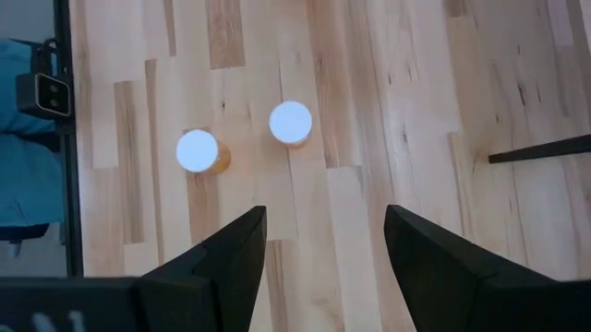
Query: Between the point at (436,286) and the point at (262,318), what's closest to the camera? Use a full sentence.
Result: Comparing the point at (436,286) and the point at (262,318), the smaller distance from the camera belongs to the point at (436,286).
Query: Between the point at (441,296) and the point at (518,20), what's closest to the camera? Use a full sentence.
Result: Comparing the point at (441,296) and the point at (518,20), the smaller distance from the camera belongs to the point at (441,296).
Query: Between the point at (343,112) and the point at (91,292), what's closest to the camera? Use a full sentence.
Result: Comparing the point at (343,112) and the point at (91,292), the smaller distance from the camera belongs to the point at (91,292).
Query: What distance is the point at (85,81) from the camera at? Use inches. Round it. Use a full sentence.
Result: From the viewpoint of this photo, the point at (85,81) is 16 in away.
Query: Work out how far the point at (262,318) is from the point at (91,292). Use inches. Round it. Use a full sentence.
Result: The segment joining the point at (262,318) and the point at (91,292) has a length of 15 in.
